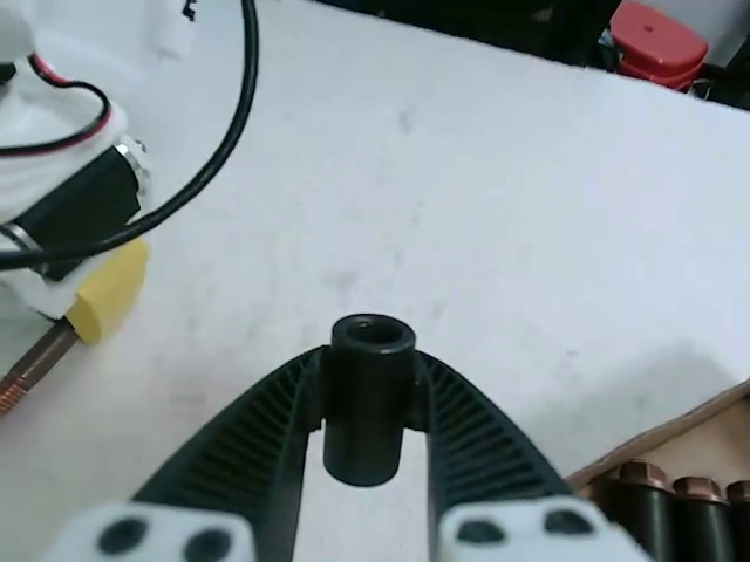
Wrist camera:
Query: The upright black sleeve: how wide? Reply in plain English.
Result: 21 mm wide.
Query: Please report the distance between the lens and the box. Reply in plain English.
Result: Around 220 mm.
Query: Camera distance of the upright black sleeve? Reply in plain English.
Result: That's 120 mm.
Query: What size is the upright black sleeve along its longest edge? Reply in plain English.
Result: I'd guess 42 mm.
